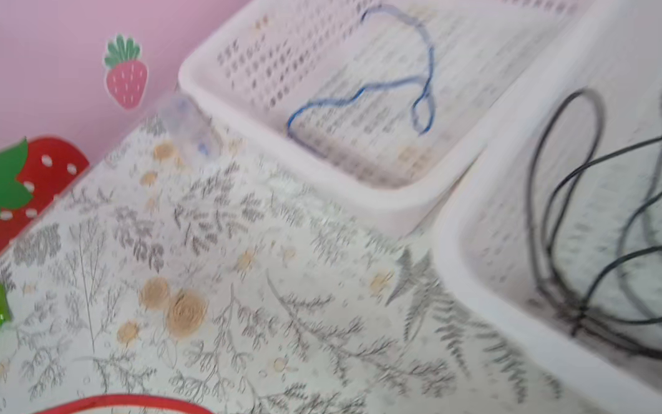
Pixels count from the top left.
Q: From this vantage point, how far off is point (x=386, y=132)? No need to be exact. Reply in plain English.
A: Depth: 417 millimeters.
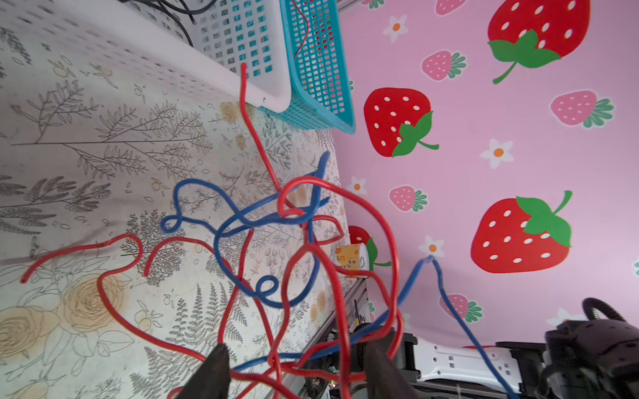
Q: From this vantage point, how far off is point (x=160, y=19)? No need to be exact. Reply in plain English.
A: Depth: 256 millimeters.
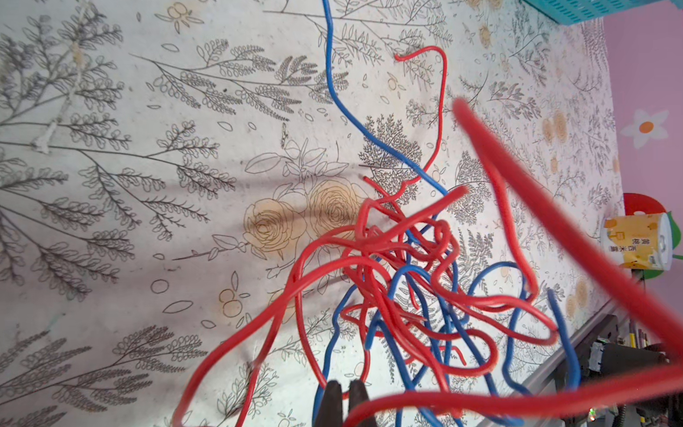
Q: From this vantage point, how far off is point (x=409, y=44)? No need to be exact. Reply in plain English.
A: Depth: 226 millimeters.
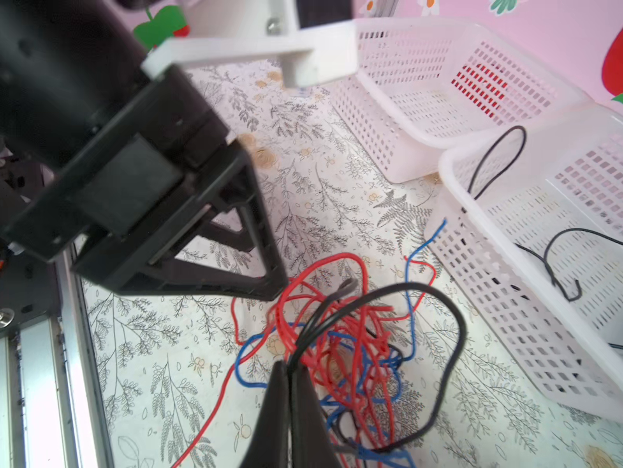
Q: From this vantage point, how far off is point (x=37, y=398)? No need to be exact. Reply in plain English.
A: Depth: 188 millimeters.
